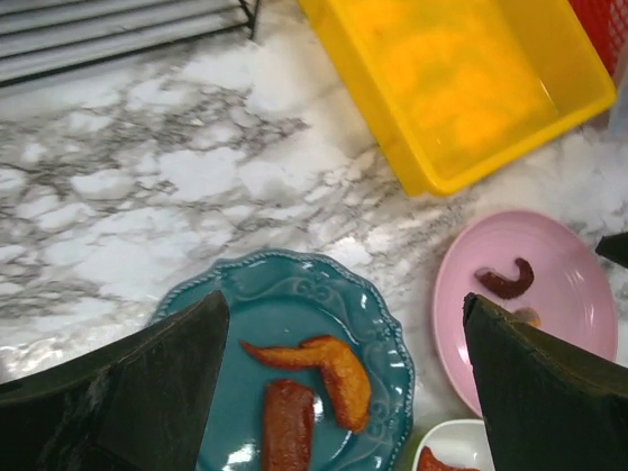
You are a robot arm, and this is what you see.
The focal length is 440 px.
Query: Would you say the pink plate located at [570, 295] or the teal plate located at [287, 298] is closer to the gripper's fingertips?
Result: the teal plate
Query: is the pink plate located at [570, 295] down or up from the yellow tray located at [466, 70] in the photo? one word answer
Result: down
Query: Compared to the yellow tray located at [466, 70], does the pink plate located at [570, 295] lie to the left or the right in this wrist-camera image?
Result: right
